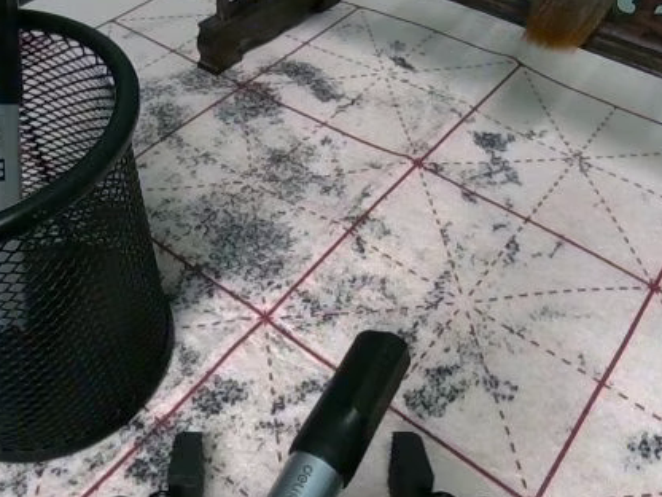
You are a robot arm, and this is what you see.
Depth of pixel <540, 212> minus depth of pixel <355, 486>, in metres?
0.077 meters behind.
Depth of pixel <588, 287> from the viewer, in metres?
Around 0.236 meters.
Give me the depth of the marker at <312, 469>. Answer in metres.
Looks like 0.170 meters.
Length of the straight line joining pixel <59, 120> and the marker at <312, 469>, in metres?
It's about 0.125 meters.
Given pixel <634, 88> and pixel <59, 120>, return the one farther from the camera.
Farther: pixel <634, 88>
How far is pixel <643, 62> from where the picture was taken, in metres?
Looks like 0.239 meters.
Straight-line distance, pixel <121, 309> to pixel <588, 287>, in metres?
Looks like 0.166 meters.
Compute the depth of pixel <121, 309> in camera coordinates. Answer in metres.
Roughly 0.164 meters from the viewpoint.
